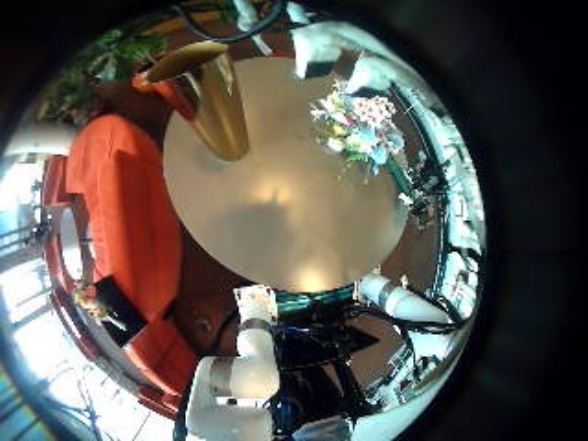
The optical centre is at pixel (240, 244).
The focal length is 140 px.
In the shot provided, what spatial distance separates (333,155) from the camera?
0.968 feet

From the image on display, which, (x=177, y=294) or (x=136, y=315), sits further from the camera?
(x=177, y=294)

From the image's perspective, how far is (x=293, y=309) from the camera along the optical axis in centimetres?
46.9

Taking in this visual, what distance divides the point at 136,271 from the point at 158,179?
0.683 metres

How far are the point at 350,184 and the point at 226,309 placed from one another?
128.6 centimetres

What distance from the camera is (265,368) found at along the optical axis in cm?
19.9

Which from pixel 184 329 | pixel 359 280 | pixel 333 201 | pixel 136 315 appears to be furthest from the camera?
pixel 184 329

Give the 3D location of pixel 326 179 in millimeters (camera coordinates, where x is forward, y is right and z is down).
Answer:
(313, 235, -178)

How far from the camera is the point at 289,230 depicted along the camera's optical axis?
0.353 meters

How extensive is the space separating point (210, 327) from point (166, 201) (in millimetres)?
1292

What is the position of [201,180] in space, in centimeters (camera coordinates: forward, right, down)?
(35.5, -10.7, -17.8)

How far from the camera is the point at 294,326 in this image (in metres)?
0.464

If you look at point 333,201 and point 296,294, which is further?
point 296,294

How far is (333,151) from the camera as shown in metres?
0.293

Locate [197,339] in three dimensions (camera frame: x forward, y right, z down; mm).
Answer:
(1361, -489, 1100)

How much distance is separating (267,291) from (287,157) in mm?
419

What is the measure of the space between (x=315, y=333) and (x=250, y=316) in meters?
0.260

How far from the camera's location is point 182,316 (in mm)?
1321

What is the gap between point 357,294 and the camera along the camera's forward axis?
16.49 inches

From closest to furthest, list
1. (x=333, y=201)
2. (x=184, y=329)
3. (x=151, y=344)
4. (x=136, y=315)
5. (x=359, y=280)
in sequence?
(x=333, y=201)
(x=359, y=280)
(x=136, y=315)
(x=151, y=344)
(x=184, y=329)

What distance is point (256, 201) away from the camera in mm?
350

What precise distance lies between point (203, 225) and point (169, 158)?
0.782 ft

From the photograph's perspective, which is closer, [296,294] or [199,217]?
[199,217]
